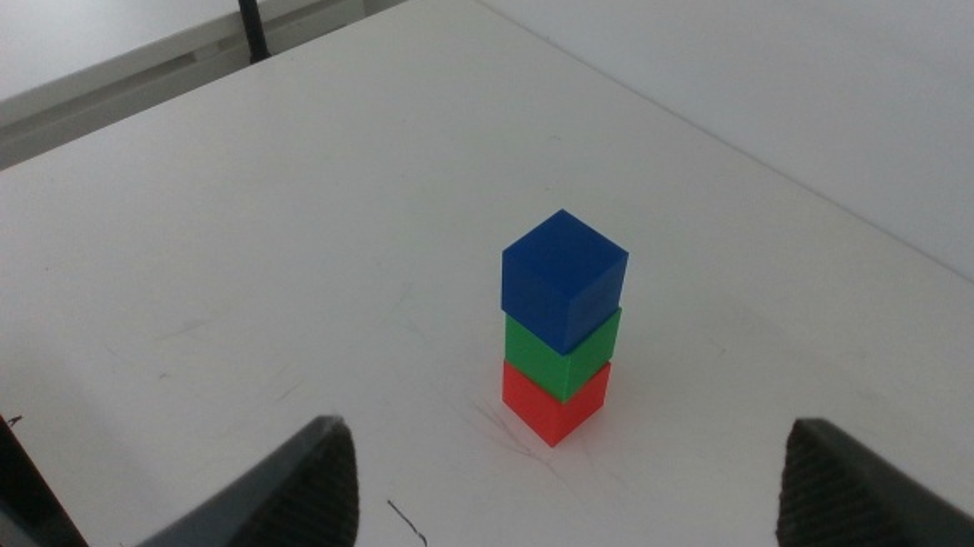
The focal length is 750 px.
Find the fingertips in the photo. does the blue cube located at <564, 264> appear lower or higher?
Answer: Higher.
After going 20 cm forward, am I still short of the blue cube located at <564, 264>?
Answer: Yes.
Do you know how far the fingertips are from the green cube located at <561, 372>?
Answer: Approximately 32.5 cm.
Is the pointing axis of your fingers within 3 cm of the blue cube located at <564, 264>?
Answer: No.
